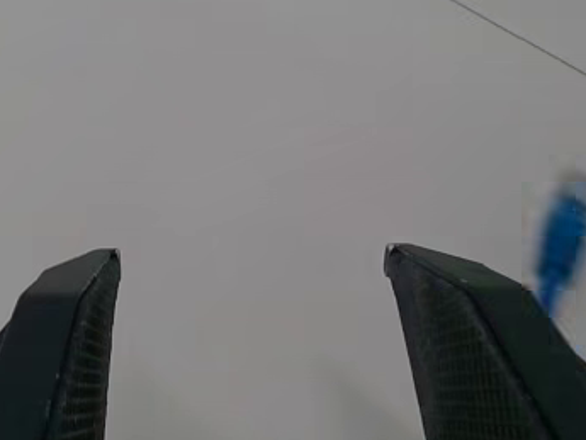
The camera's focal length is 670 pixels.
The estimated depth of the spot at pixel (102, 384) from the camera is 0.080 m.
Depth-wise, of the spot at pixel (398, 260) and the spot at pixel (578, 386), the nearer is the spot at pixel (578, 386).
The range from the camera to the spot at pixel (80, 377) is 0.068 m.
Seen from the camera, the spot at pixel (583, 403) lies at a depth of 0.067 m.
The range from the camera to the spot at pixel (501, 333) is 0.074 m.
In camera coordinates, the spot at pixel (75, 354) has a depth of 0.067 m.
The 3D distance between the spot at pixel (102, 384) and the spot at pixel (583, 403) comes to 0.051 m.
